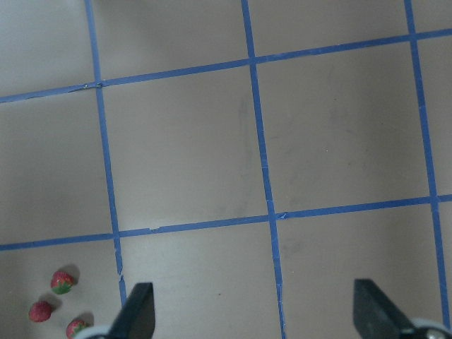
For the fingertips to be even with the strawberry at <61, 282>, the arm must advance 0.323 metres.
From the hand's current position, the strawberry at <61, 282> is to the left.
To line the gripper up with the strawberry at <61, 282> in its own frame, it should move 0.268 metres left and 0.149 metres down.
